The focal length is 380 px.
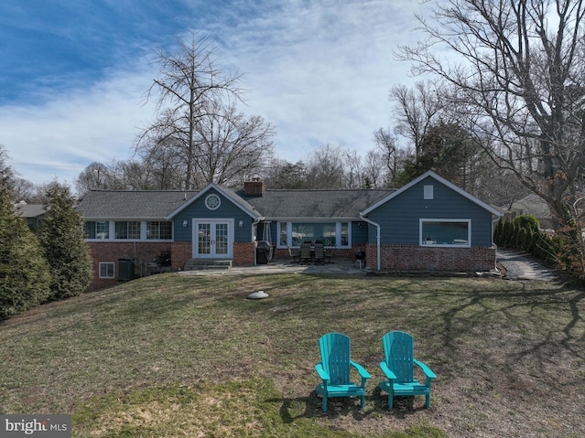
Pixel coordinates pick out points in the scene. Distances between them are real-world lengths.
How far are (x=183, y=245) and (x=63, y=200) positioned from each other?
220 inches

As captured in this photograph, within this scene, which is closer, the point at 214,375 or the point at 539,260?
the point at 214,375

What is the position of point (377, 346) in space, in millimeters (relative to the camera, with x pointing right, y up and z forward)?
(1662, -2484, 7322)

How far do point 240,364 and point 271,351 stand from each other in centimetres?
80

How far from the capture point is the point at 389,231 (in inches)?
662

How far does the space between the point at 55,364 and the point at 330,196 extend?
1744cm

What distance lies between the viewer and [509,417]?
192 inches

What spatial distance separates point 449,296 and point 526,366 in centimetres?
498

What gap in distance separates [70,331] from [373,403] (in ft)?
24.1

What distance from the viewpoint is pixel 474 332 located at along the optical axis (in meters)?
8.14

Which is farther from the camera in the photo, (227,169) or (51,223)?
(227,169)

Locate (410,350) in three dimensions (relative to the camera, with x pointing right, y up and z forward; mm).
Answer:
(1719, -1918, 5459)

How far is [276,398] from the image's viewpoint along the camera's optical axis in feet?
17.0

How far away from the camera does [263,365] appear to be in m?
6.36

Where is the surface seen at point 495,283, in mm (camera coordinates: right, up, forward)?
(7646, -2411, 14107)

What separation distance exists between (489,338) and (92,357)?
7.79 metres

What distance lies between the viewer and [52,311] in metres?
11.9

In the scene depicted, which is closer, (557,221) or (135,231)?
(557,221)

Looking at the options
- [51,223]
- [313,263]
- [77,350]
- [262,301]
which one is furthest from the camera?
[313,263]

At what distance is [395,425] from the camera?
4.57m

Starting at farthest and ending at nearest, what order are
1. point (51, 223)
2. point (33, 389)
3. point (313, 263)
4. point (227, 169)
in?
point (227, 169)
point (313, 263)
point (51, 223)
point (33, 389)

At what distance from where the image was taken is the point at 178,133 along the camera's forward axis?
100ft

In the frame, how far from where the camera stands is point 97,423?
4476 millimetres
